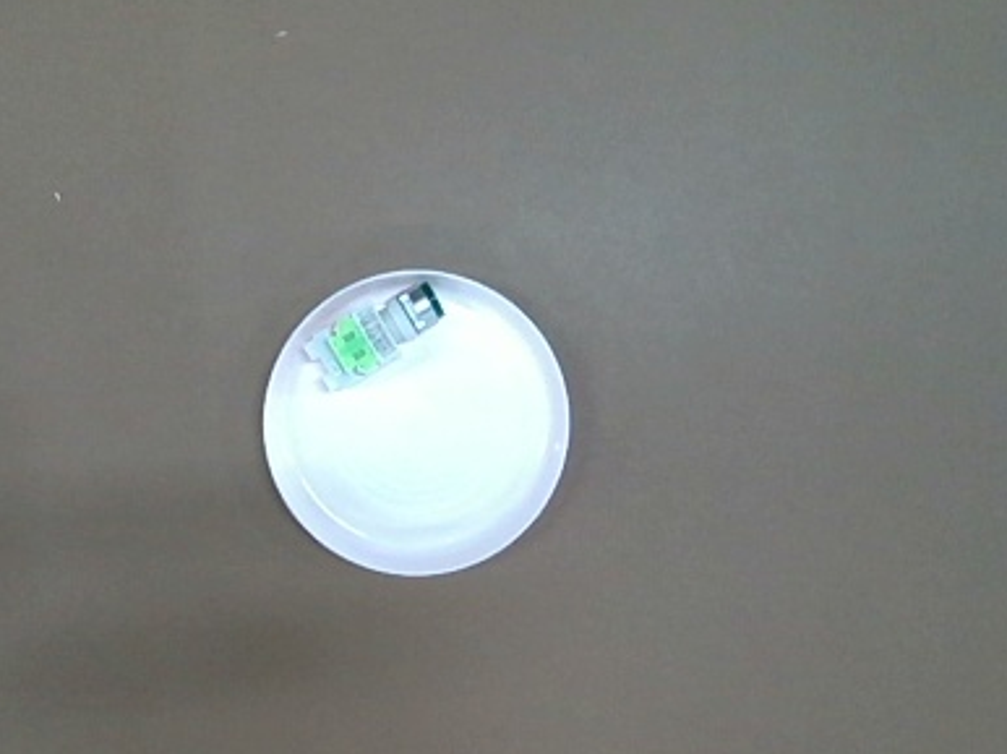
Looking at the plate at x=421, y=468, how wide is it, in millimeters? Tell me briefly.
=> It's about 184 mm across.
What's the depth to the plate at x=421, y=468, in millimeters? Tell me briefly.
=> The camera is 628 mm from the plate at x=421, y=468.
